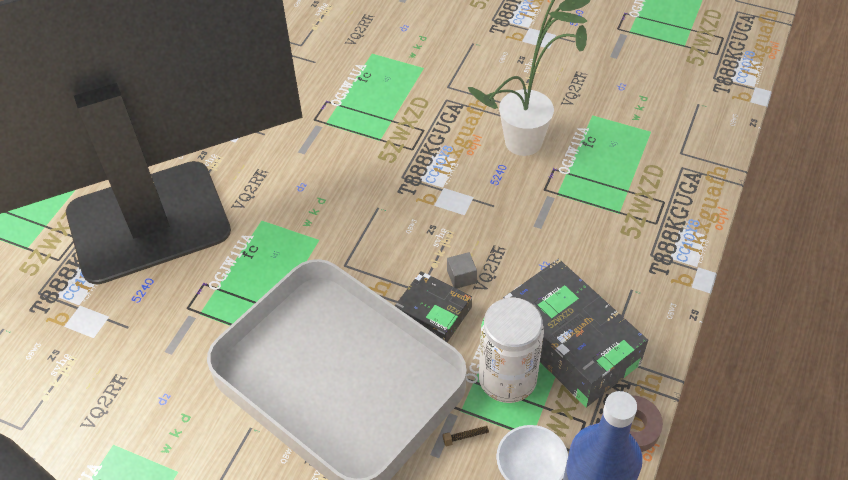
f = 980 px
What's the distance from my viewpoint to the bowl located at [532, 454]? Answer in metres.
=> 1.23 metres
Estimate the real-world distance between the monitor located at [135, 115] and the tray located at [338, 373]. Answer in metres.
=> 0.44 metres
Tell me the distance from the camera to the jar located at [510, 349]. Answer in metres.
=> 1.17 metres
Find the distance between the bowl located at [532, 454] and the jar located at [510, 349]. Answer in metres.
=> 0.15 metres
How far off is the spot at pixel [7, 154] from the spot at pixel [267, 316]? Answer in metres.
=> 0.40 metres
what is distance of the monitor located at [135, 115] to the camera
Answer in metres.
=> 1.30 metres
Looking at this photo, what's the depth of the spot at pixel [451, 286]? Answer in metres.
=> 1.35 metres
